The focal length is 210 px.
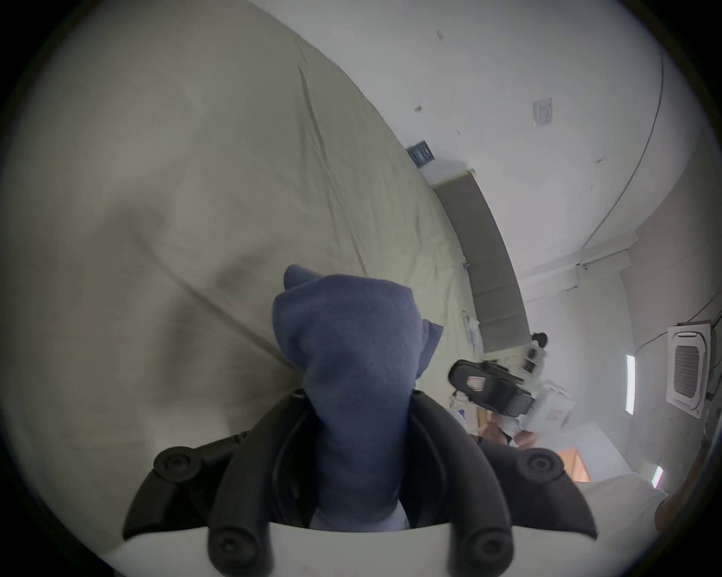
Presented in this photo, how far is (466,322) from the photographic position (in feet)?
2.625

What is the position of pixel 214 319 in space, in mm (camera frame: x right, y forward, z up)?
(-87, 107, -18)

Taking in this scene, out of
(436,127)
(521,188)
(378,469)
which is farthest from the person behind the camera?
(521,188)

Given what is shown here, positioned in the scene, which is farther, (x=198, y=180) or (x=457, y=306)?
(x=457, y=306)

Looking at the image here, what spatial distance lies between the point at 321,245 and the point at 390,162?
1.642 feet

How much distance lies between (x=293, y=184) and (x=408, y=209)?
1.356ft

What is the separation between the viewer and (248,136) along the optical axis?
154mm

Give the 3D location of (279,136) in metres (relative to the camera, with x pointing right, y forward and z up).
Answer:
(-0.093, 0.191, 0.174)

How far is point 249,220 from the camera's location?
14.4 centimetres

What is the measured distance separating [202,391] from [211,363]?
0.68 inches

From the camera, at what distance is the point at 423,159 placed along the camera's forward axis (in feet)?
3.773

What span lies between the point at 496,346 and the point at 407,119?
1323 millimetres

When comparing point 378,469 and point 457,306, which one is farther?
point 457,306

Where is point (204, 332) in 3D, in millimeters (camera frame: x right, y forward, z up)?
(-89, 99, -25)

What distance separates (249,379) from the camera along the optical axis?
4.47 inches

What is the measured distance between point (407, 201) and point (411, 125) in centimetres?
73.9

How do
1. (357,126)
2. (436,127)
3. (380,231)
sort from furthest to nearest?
(436,127) → (357,126) → (380,231)

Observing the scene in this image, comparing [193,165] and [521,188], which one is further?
[521,188]

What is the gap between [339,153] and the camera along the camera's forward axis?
298mm

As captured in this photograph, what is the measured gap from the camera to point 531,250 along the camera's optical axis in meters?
1.701

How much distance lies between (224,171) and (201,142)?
0.118 ft

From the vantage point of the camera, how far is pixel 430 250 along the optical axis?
598mm

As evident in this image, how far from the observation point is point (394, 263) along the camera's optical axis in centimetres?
34.5
